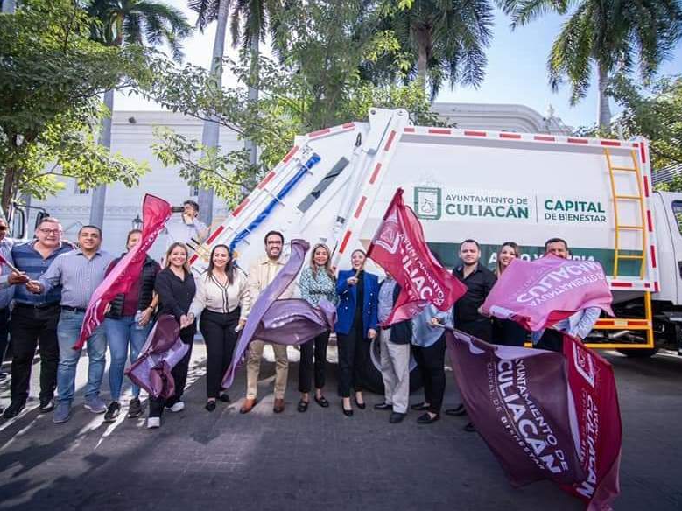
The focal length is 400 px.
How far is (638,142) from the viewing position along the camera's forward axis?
18.1 ft

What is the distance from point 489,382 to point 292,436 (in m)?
1.80

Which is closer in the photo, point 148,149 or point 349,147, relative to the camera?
point 349,147

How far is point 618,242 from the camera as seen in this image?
17.5ft

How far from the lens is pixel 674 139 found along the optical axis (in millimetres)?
9650

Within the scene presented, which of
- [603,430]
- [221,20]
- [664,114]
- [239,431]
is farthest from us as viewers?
[221,20]

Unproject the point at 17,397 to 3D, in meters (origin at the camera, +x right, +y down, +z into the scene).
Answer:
(-3.16, 1.39, 3.87)

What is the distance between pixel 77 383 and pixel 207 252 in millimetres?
2391

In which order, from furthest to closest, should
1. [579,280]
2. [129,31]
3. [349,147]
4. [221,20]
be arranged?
[129,31]
[221,20]
[349,147]
[579,280]

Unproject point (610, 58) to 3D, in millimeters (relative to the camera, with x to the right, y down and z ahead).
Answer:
(8906, -6529, 13511)

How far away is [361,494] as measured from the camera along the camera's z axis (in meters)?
2.74

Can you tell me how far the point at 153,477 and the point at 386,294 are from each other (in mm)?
2591

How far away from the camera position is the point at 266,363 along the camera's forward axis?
6.40 m

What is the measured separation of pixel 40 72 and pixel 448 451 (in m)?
7.52

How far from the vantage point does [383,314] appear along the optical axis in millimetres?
4253

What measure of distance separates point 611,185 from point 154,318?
19.2ft

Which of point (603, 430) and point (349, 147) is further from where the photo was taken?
point (349, 147)

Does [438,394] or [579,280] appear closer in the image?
[579,280]

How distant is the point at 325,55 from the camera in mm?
6653

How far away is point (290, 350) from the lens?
747 cm

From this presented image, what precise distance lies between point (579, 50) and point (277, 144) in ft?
42.3

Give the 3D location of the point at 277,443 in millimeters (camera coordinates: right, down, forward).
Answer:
(-549, 1626, 3471)

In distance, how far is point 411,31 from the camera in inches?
605
